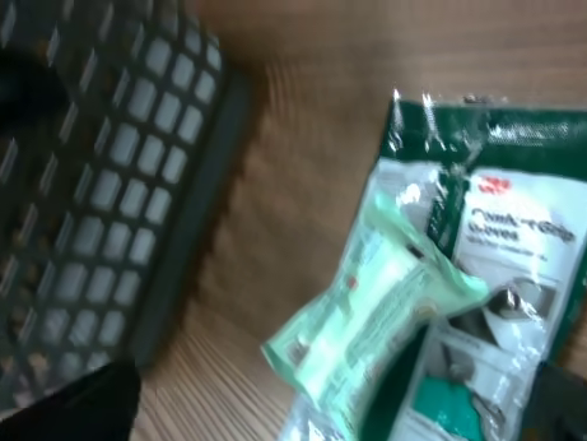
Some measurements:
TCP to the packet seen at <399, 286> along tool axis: 9.2 centimeters
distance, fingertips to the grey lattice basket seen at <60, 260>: 27.4 centimeters
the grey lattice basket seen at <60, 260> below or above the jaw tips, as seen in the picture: above
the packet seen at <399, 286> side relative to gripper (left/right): right
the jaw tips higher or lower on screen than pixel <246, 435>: higher
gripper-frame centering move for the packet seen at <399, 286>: 2.9 centimeters right and 3.3 centimeters down
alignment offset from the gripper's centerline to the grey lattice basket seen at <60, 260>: 19.5 centimeters left and 6.9 centimeters down
